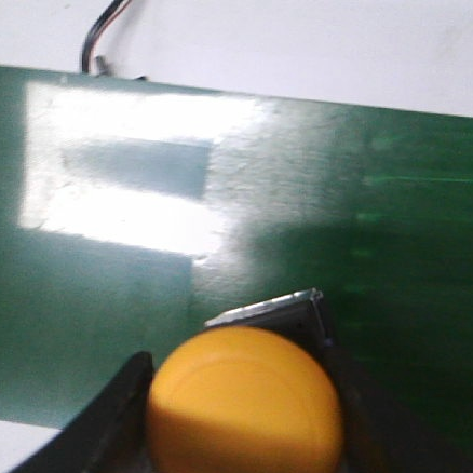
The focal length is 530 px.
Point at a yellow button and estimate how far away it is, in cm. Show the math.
Pixel: (245, 422)
Endpoints: (147, 422), (342, 422)
Span in the image = 342 − 147 = 195 px
Real span ≈ 3.5 cm
Distance from the camera = focal length × real span / span in the image = 530 × 3.5 / 195 = 9.5 cm
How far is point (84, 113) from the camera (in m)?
0.23
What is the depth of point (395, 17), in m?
0.28
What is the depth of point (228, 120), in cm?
21.9
